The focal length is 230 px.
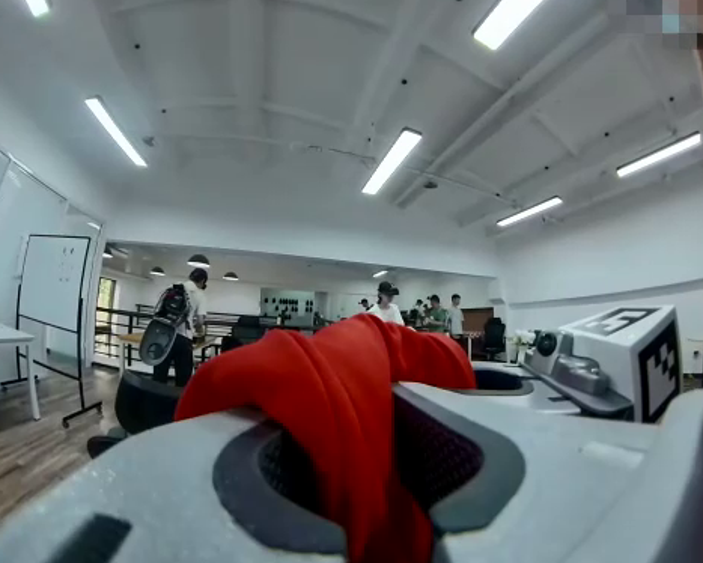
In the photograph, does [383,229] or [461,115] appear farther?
[383,229]

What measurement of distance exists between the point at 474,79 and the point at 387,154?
1.48m

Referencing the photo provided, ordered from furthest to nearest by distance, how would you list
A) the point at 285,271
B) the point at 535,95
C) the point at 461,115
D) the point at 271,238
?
the point at 285,271 > the point at 271,238 > the point at 461,115 > the point at 535,95

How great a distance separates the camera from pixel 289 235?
403.5 cm

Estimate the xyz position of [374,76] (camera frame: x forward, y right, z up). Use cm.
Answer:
(206.3, 23.1, 238.0)

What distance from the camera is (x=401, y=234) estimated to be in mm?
4732

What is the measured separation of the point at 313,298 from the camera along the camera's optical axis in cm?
714.7

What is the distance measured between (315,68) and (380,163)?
1434 millimetres

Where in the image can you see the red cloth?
(325, 384)

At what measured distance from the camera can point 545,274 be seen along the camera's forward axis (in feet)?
14.05

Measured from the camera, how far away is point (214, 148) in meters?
3.34

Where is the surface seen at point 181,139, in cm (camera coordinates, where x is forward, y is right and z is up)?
(297.3, -291.9, 237.5)

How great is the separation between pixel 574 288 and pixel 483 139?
387.2 centimetres

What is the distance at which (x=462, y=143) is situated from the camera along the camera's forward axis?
2.77 m

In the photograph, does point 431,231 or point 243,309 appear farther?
point 243,309

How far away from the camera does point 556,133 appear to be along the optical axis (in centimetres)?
214.7

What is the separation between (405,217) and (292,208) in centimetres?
242.2

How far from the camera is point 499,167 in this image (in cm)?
323.7
